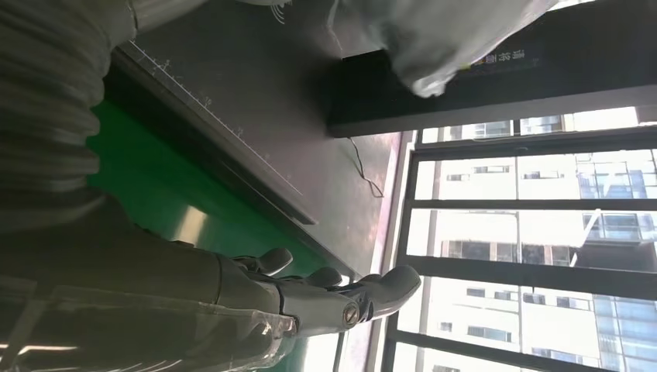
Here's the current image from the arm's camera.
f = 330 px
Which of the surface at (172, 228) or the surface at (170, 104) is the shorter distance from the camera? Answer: Pretty sure it's the surface at (170, 104).
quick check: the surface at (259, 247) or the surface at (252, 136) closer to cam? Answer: The surface at (252, 136), it seems.
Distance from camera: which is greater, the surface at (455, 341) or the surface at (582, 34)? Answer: Farther: the surface at (455, 341)
